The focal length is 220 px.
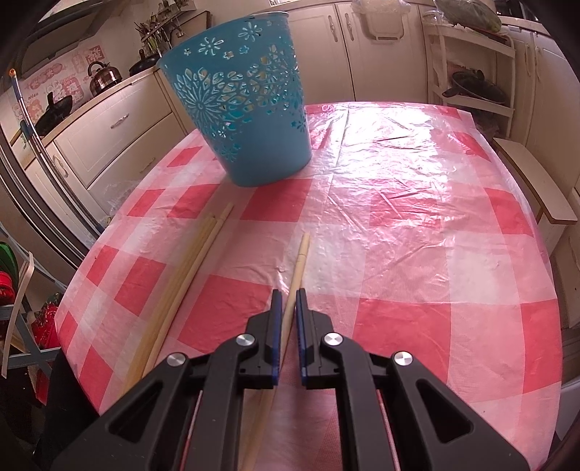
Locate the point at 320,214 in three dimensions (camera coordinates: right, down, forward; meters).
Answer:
(0.023, -0.022, 0.171)

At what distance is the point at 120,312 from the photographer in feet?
0.52

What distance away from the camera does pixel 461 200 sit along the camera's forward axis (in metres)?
0.14

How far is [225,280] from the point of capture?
15.4cm

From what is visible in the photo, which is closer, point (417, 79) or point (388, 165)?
point (388, 165)

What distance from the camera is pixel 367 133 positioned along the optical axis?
23.5cm

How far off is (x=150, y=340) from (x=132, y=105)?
1360mm

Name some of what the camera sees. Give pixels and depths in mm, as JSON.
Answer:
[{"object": "checkered counter", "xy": [416, 225], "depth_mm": 139}]

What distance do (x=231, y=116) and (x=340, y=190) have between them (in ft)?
0.36

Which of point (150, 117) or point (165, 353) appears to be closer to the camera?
point (165, 353)

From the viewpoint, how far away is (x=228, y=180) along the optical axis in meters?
0.24

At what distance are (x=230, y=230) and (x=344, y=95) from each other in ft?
3.42

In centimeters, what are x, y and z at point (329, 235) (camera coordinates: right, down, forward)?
(2.8, -0.5, 15.6)

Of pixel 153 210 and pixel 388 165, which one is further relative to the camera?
pixel 153 210

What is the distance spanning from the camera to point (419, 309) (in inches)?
4.06

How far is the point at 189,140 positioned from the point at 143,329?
371 mm

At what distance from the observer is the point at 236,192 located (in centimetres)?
22.2

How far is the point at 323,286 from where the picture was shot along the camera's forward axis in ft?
0.43
